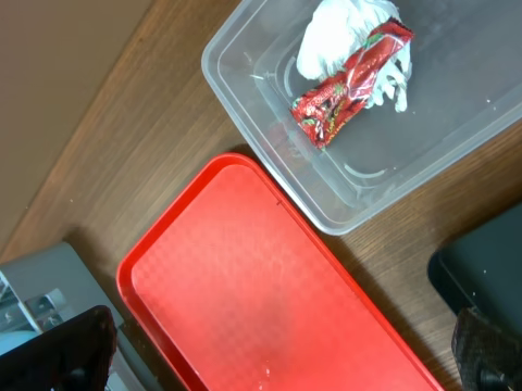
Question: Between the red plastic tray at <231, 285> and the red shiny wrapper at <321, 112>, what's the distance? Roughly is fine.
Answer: 9 inches

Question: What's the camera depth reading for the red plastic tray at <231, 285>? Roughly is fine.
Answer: 17 inches

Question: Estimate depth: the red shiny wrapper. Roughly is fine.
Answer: 13 inches

